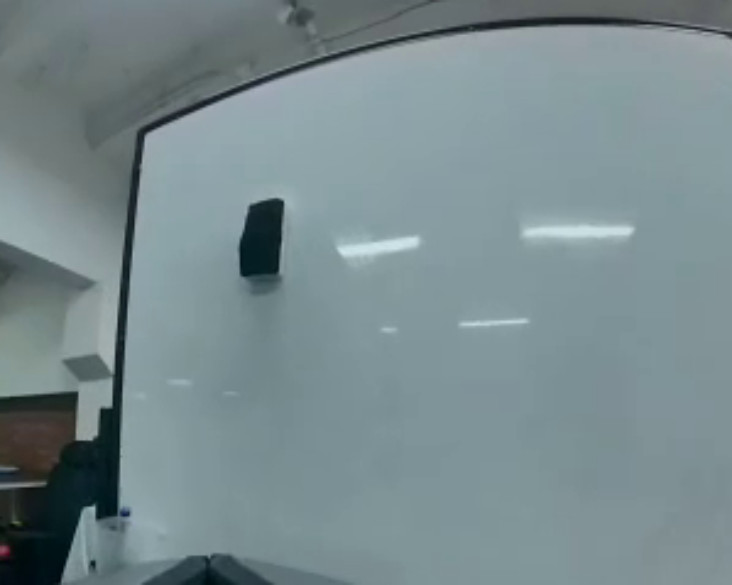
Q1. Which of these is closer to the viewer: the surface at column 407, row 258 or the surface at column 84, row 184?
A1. the surface at column 407, row 258

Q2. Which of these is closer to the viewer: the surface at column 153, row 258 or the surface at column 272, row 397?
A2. the surface at column 272, row 397

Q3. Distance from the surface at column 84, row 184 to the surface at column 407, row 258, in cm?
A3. 256.0 cm

